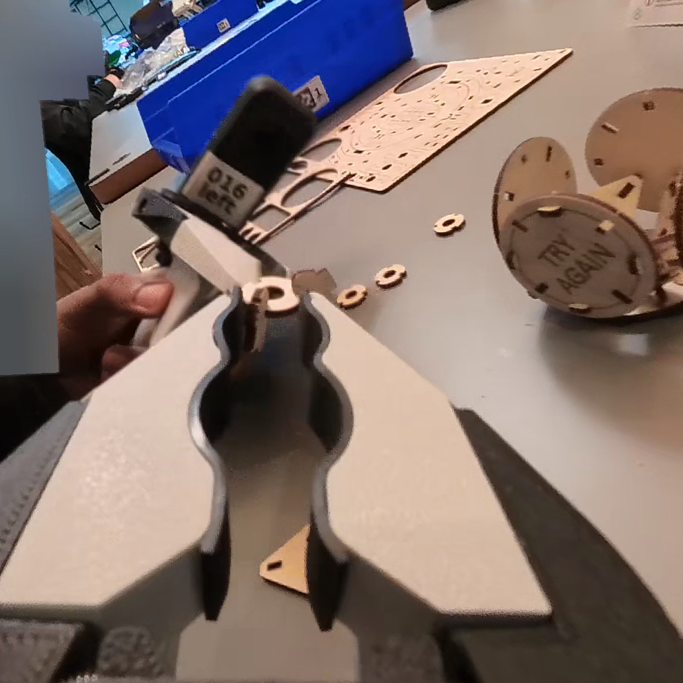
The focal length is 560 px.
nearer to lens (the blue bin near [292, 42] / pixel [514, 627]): Pixel [514, 627].
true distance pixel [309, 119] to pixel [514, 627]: 0.29 m.
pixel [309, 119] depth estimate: 0.31 m.
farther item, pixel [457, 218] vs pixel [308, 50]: Pixel [308, 50].
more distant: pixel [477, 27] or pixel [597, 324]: Pixel [477, 27].
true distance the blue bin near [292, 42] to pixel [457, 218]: 0.35 m.
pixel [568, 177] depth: 0.25 m.
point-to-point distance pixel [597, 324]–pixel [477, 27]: 0.51 m.
